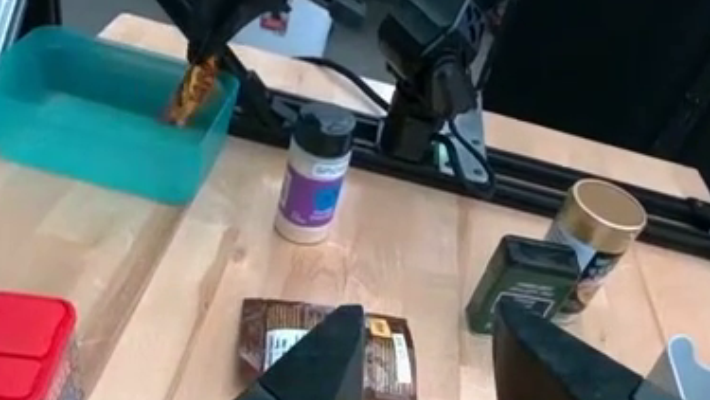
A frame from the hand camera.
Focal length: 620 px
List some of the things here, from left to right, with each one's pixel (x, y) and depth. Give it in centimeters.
white bottle purple label: [305, 201], 48.2 cm
jar with black lid: [320, 146], 45.0 cm
gold-lidded jar: [599, 220], 44.5 cm
spice bottle brown lid: [603, 215], 46.8 cm

